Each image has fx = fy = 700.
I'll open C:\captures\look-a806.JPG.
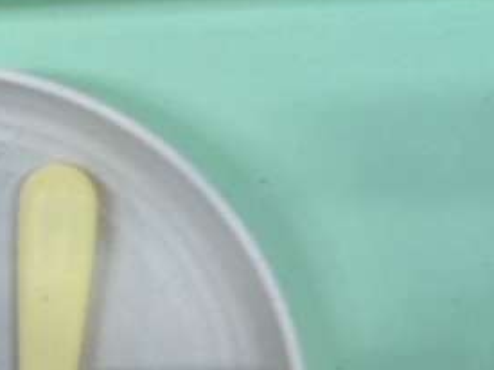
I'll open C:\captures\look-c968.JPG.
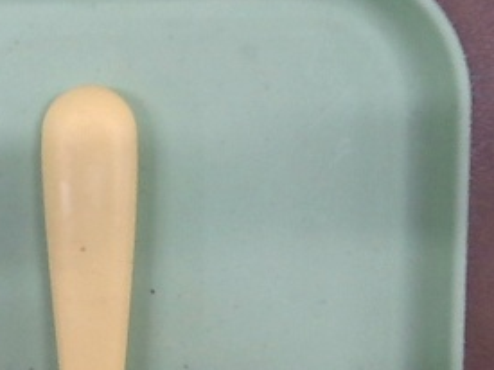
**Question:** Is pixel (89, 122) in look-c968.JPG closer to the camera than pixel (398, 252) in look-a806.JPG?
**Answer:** yep

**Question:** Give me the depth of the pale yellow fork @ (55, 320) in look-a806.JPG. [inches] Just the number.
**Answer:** 7.4

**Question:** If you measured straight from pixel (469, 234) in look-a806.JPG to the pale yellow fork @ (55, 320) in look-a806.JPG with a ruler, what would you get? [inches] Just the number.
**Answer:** 4.8

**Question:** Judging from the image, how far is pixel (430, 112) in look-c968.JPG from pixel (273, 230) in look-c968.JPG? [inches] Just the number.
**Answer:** 1.8

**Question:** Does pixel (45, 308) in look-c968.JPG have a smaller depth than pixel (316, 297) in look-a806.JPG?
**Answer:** yep

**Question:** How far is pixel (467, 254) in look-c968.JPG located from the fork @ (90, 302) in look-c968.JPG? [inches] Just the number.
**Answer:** 3.6

